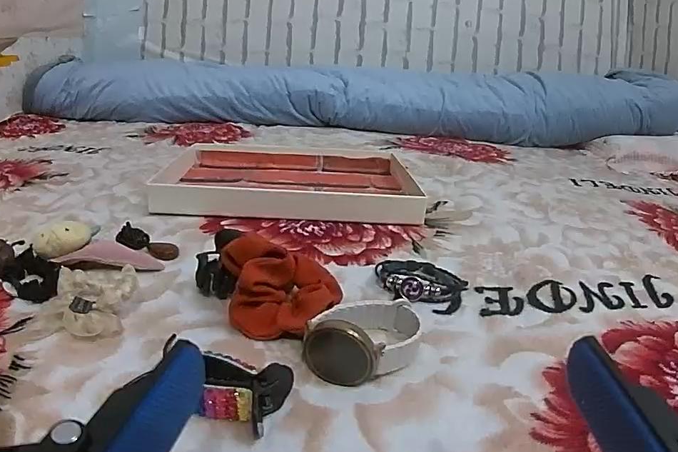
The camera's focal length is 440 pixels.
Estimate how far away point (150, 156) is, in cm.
71.2
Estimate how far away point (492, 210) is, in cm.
58.9
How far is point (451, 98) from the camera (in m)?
1.10
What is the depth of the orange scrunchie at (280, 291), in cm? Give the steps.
Real size ≈ 5.9 cm
Edges: (277, 246), (289, 334)
Size in the image = √((289 - 277)² + (334 - 246)²) = 89 px
Distance from the camera = focal length · real size / size in the image = 440 · 5.9 / 89 = 29.2 cm
